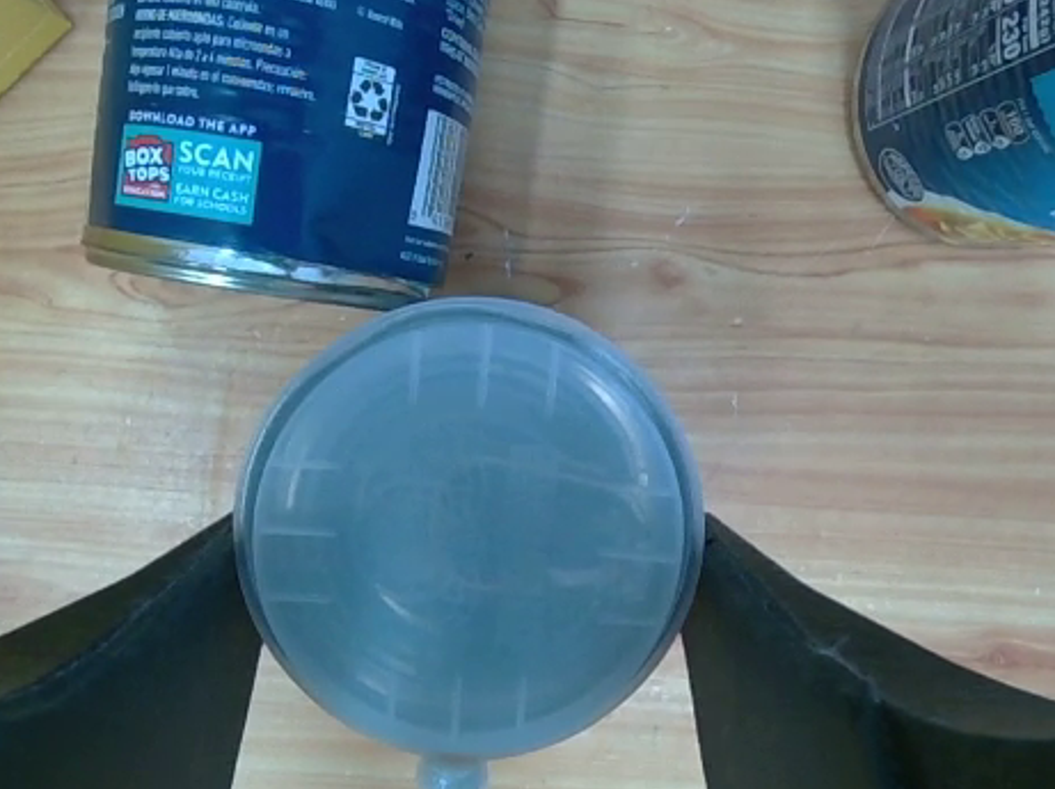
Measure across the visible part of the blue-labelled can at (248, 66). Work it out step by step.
Real size ≈ 7.7 cm
Opposite edges: (105, 49), (473, 95)
Size in pixels = sqrt((473 - 105)^2 + (95 - 49)^2) = 371 px
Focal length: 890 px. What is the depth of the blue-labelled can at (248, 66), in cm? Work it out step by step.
Distance = focal length * real size / size in pixels = 890 * 7.7 / 371 = 18.5 cm
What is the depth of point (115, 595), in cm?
10.5
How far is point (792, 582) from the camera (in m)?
0.110
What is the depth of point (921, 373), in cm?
26.6
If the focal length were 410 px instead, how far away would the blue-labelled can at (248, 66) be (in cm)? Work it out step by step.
Distance = focal length * real size / size in pixels = 410 * 7.7 / 371 = 8.5 cm
